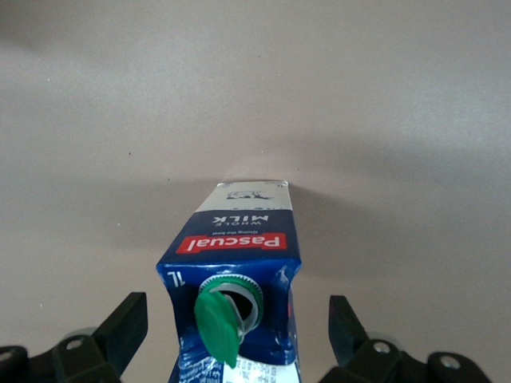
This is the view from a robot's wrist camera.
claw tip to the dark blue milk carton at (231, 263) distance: 3.6 cm
